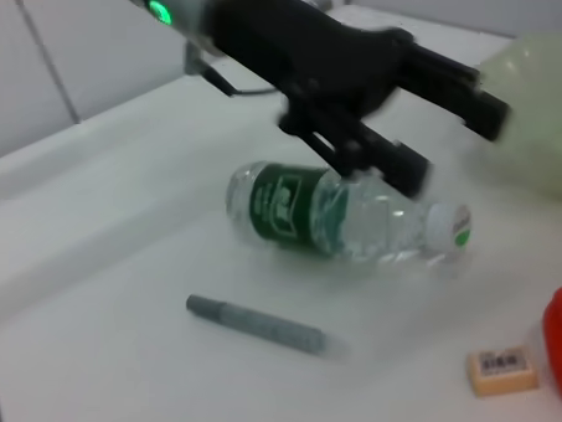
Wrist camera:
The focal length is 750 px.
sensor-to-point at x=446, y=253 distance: 19.9 inches.
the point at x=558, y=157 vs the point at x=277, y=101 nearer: The point at x=558, y=157.
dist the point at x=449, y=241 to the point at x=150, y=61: 23.3 inches.
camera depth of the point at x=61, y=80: 36.2 inches.
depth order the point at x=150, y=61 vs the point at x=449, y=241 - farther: The point at x=150, y=61.
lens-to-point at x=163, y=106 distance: 35.1 inches.
